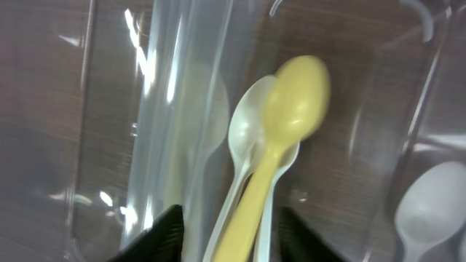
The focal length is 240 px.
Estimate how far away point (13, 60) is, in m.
0.213
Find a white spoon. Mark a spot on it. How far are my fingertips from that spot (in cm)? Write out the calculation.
Where the fingertips would meet: pixel (230, 216), depth ≈ 9.5 cm
White spoon: pixel (431, 211), depth ≈ 15.7 cm
Ahead = object depth − fingertip depth = 15.7 − 9.5 = 6.2 cm
Right of the fingertips ≈ 13.5 cm
Down from the fingertips ≈ 2.0 cm
Distance = √(ahead² + right² + down²) = √(6.2² + 13.5² + 2.0²) = 15.0 cm
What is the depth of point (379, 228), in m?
0.165
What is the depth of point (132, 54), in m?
0.189
